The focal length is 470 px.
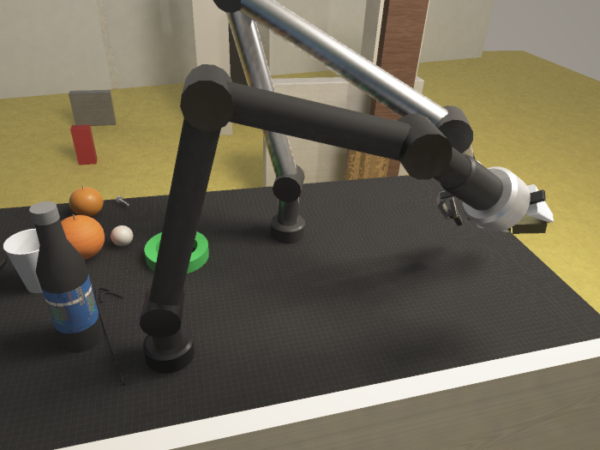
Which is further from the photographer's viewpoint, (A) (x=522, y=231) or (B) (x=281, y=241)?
(B) (x=281, y=241)

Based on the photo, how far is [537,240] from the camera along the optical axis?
7.538 feet

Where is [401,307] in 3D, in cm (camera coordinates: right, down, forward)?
(17.6, 14.2, 80.7)

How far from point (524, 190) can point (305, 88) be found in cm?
169.1

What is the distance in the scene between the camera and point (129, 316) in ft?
2.511

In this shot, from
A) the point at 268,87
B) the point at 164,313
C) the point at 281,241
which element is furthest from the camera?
the point at 281,241

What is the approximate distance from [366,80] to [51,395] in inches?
24.13

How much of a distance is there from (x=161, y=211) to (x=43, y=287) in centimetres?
41.2

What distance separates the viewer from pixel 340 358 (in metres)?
0.708

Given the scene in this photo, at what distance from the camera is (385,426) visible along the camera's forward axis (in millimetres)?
423

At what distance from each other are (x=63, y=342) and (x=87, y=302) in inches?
3.12

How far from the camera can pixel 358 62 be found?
0.681 meters

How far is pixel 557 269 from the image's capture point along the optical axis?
82.90 inches

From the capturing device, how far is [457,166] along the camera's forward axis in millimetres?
516

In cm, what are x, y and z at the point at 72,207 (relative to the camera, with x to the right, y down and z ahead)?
(-46.2, -3.5, 97.2)

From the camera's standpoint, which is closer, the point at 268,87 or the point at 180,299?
the point at 180,299

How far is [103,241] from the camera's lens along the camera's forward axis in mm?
877
